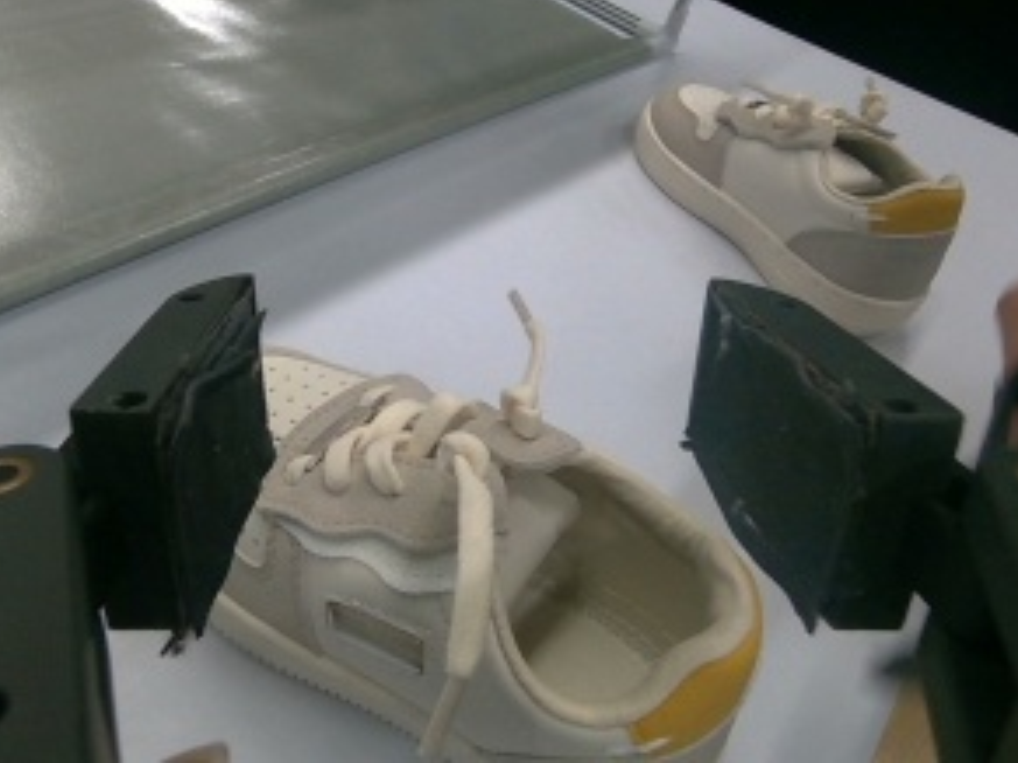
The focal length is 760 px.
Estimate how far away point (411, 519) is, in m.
0.146
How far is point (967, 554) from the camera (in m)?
0.067
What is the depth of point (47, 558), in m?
0.061
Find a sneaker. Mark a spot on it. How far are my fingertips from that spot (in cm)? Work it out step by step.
Where the fingertips would meet: pixel (502, 386), depth ≈ 11.2 cm
Sneaker: pixel (785, 169), depth ≈ 30.9 cm
Ahead = object depth - fingertip depth = 30.9 - 11.2 = 19.7 cm
Right of the fingertips ≈ 13.5 cm
Down from the fingertips ≈ -7.7 cm
Straight-line distance = sqrt(ahead^2 + right^2 + down^2) = sqrt(19.7^2 + 13.5^2 + (-7.7)^2) = 25.1 cm
